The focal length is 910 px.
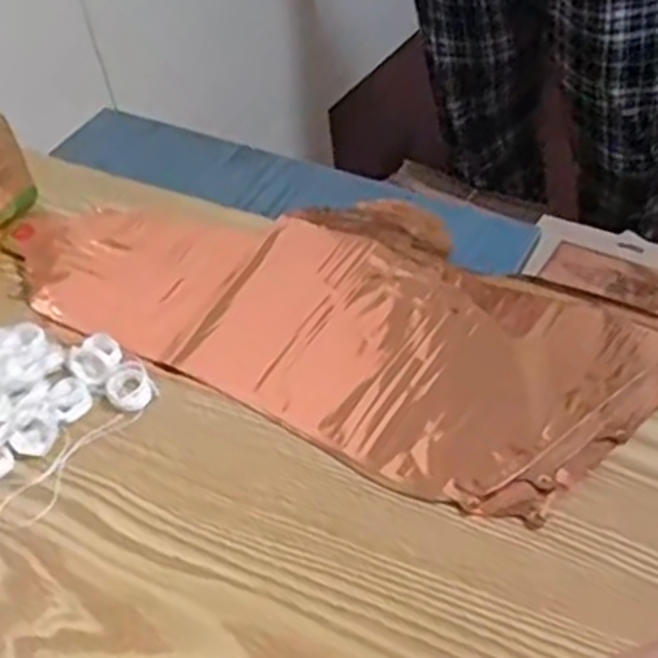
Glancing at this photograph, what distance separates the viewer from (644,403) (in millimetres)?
498

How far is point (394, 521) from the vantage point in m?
0.463

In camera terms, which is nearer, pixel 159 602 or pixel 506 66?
pixel 159 602

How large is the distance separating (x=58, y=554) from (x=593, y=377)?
0.307 metres

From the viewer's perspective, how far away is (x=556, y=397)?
502 millimetres

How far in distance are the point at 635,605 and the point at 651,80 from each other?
2.855ft

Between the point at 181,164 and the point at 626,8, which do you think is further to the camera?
the point at 626,8

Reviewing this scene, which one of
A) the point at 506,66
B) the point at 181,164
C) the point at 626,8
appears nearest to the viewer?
the point at 181,164

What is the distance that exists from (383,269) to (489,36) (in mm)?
674

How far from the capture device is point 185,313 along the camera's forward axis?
592mm

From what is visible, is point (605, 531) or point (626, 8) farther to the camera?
point (626, 8)

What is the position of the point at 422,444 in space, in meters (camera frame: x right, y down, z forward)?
(0.051, 0.063, 0.488)

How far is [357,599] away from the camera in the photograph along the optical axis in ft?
1.436

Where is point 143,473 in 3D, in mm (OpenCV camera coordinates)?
(-101, 80, 506)

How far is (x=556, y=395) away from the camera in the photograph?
50.3 centimetres

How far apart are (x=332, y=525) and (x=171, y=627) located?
92 mm

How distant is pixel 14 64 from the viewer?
108.0 centimetres

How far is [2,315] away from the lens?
0.606 m

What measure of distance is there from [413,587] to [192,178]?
15.88 inches

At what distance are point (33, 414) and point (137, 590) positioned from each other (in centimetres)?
13.0

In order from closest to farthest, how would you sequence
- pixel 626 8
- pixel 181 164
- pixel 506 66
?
pixel 181 164 → pixel 626 8 → pixel 506 66

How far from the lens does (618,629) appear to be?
1.353 ft

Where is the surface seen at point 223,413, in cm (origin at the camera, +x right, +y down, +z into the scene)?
(-6.0, 4.9, 52.5)
